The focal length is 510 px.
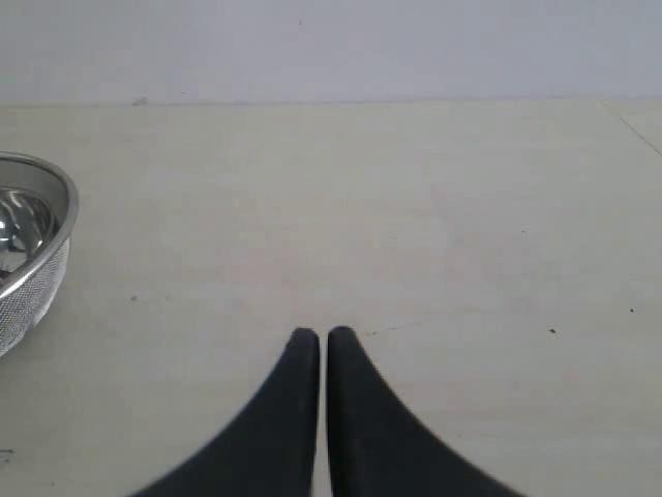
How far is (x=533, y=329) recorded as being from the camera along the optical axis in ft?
1.113

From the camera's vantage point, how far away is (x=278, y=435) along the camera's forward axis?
0.241 feet

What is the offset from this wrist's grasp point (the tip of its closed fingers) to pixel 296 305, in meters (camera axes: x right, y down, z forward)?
(-0.023, 0.023, 0.237)

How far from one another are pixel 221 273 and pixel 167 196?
0.131 meters

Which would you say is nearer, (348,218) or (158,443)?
(158,443)

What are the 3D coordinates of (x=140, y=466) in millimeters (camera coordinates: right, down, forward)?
(-97, 121, 262)

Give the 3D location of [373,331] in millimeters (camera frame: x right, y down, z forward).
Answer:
(29, 69, 337)

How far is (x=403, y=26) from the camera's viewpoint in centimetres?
60.6

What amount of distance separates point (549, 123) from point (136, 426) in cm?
54.7

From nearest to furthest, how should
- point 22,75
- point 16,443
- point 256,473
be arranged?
point 256,473 → point 16,443 → point 22,75

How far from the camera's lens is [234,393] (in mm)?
298

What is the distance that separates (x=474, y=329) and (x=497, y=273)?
0.065 m

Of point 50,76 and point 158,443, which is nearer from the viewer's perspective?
point 158,443

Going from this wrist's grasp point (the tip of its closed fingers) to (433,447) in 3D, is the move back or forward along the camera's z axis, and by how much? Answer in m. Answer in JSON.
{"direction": "back", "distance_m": 0.049}

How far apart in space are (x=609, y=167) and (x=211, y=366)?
439mm

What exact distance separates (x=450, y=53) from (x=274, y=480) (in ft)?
2.089

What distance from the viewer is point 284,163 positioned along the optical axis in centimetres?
53.1

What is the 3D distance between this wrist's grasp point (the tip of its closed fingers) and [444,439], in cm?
18.6

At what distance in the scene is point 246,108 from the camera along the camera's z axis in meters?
0.650

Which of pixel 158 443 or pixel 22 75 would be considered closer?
pixel 158 443

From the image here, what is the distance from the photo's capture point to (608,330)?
1.113 ft

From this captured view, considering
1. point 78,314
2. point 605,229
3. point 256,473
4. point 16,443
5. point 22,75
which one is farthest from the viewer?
point 22,75

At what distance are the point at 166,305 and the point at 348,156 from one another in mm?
263

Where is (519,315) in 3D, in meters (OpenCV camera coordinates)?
(0.130, 0.060, 0.351)

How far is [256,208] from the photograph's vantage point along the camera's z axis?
1.507ft

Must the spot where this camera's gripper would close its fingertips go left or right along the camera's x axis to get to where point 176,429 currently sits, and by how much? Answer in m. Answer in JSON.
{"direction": "left", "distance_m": 0.083}

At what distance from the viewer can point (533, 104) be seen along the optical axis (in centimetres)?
66.0
